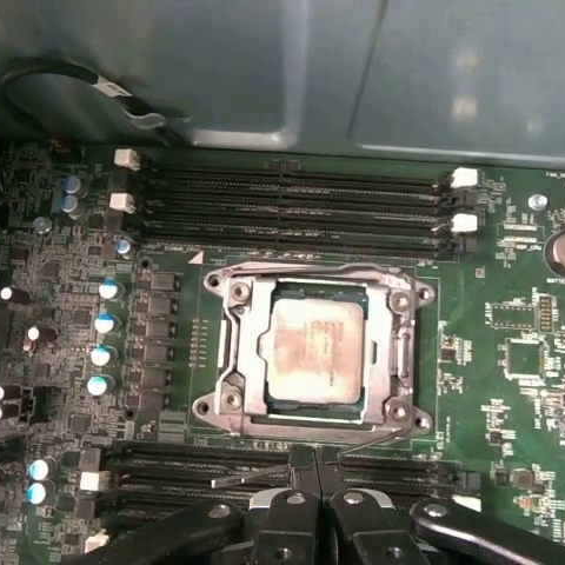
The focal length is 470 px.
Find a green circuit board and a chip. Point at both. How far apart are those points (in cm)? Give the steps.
Green circuit board: pixel (526, 346), depth: about 20.6 cm
Chip: pixel (312, 353), depth: about 19.8 cm
Difference across the image: about 9.6 cm
Depth difference = 20.6 - 19.8 = 0.8 cm
Straight-line distance = sqrt(difference across the image^2 + depth difference^2) = sqrt(9.6^2 + 0.8^2) = 9.6 cm
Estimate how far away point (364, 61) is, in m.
0.152
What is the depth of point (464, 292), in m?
0.209
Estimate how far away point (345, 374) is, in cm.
19.6
